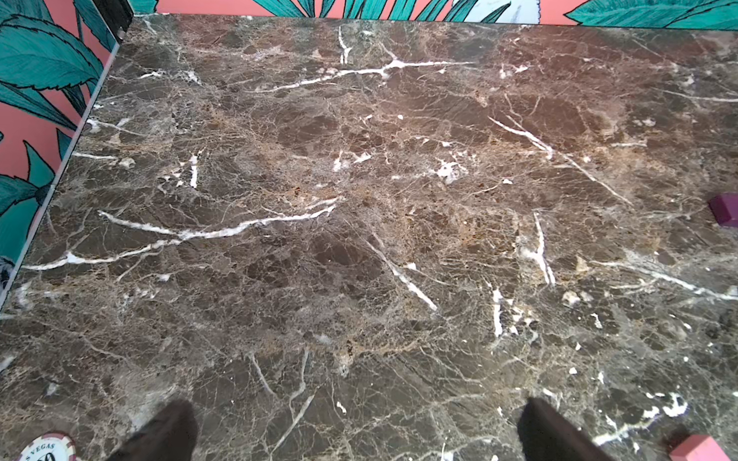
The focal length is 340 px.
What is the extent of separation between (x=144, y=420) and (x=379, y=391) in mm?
175

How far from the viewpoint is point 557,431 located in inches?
3.24

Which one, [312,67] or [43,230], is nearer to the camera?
[43,230]

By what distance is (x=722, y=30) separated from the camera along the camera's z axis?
1.672 feet

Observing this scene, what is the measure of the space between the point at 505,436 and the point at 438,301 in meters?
0.10

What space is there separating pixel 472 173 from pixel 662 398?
0.777 ft

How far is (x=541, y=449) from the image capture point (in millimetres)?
88

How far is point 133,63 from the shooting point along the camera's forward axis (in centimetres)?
40.4

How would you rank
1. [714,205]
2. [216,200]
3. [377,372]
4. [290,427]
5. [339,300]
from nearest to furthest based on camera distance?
[290,427]
[377,372]
[339,300]
[216,200]
[714,205]

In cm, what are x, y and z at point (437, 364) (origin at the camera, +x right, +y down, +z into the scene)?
(5.5, 10.2, 27.7)

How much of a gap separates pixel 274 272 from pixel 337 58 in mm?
280

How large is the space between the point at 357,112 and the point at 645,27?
0.49 meters

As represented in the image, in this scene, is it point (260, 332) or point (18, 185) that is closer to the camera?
point (260, 332)

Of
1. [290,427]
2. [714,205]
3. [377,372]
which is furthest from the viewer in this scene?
[714,205]

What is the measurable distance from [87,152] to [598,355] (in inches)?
20.52

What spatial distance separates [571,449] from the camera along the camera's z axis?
0.252ft

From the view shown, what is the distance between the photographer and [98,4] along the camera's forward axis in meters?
0.43

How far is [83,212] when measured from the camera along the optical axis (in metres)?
0.31

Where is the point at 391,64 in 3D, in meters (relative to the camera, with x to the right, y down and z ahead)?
(0.028, -0.200, 0.432)

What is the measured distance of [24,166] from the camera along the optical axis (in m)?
0.34

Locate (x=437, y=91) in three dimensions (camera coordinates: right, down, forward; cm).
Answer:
(8.3, -16.1, 41.6)

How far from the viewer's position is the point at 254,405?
0.831 ft

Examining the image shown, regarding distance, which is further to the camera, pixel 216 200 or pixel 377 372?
pixel 216 200
